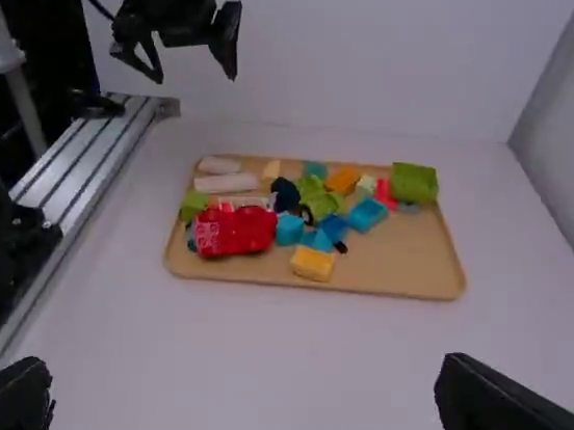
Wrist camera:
(1) Along the approach axis, how far is the yellow block near 313,263 ahead of the jaws?
(1) 36.1 cm
(2) 13.6 cm
(3) 22.2 cm
(4) 58.7 cm
Solution: 1
(2) Which way is the yellow block near 313,263, left or right of the gripper jaws?
(1) left
(2) right
Solution: 2
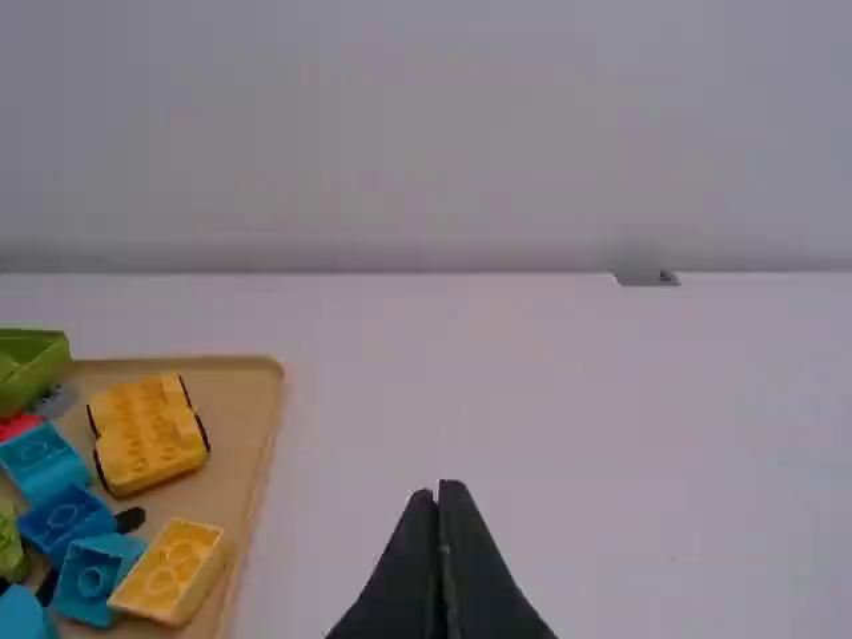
(3) Along the approach axis, how far is the brown tray near 241,400 ahead of the jaws?
(1) 17.2 cm
(2) 25.3 cm
(3) 37.4 cm
Solution: 2
(4) Which way is the brown tray near 241,400, left or right of the gripper jaws?
(1) left
(2) right
Solution: 1
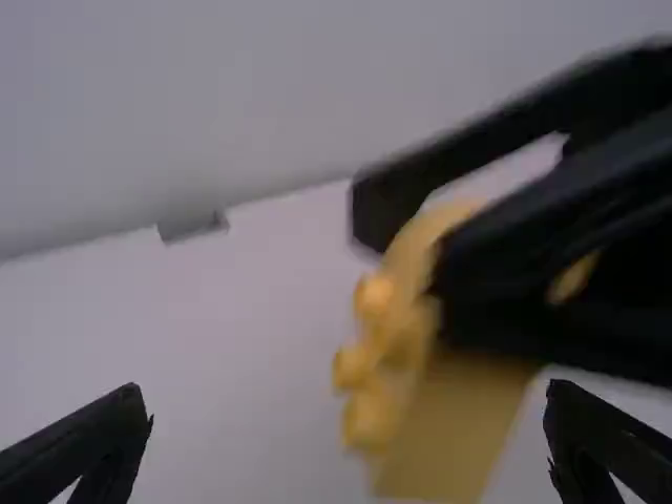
(5) Which way is the yellow block near 447,421, left or right of the gripper jaws?
(1) right
(2) left
Solution: 1
